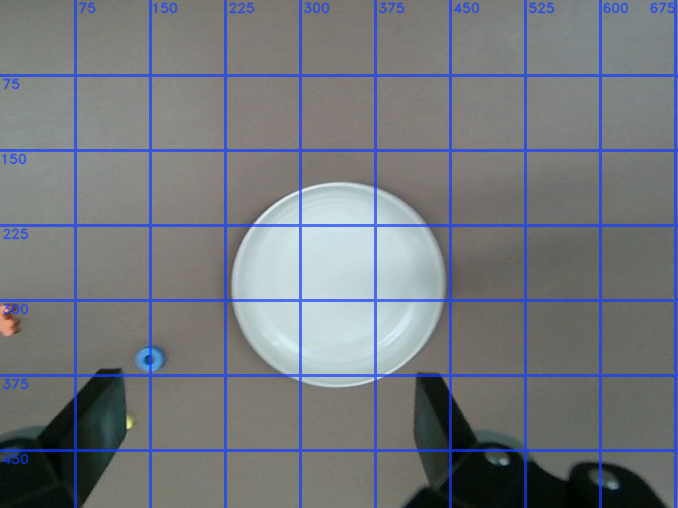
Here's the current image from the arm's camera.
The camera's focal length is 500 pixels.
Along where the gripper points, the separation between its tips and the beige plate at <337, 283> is 12.4 in.
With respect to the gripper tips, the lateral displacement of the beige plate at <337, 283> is 1.7 in to the right.
